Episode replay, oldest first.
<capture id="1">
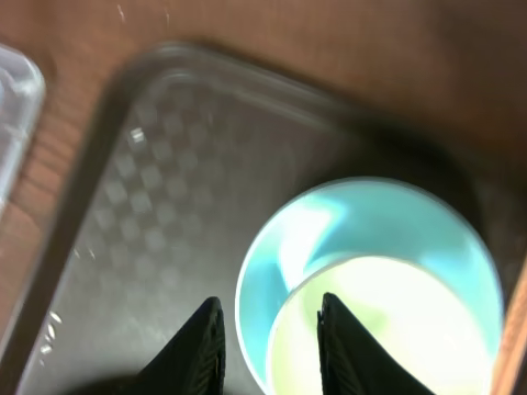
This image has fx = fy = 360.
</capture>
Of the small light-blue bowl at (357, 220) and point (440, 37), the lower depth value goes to the small light-blue bowl at (357, 220).
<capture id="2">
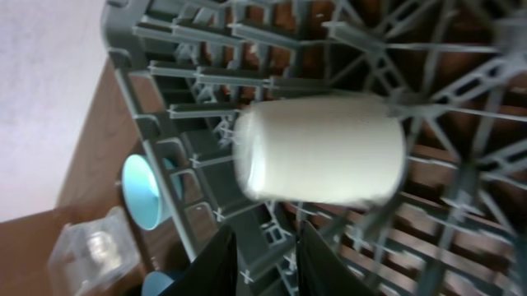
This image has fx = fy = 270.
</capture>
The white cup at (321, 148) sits 14.9 cm from the camera.
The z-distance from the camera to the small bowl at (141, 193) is 46.4 cm.
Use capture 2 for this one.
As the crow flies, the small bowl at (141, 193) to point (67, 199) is 64.6 cm.
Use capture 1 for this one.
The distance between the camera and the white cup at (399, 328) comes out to 12.4 cm.
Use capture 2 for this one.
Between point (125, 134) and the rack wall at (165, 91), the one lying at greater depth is point (125, 134).
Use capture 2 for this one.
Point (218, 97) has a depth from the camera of 32.4 cm.
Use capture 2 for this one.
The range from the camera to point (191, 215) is 26.4 cm.
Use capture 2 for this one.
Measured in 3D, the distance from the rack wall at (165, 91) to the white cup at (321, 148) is 24.1 cm.
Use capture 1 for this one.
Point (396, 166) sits 21.2 cm from the camera.
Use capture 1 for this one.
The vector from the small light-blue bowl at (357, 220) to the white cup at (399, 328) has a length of 6.4 cm.
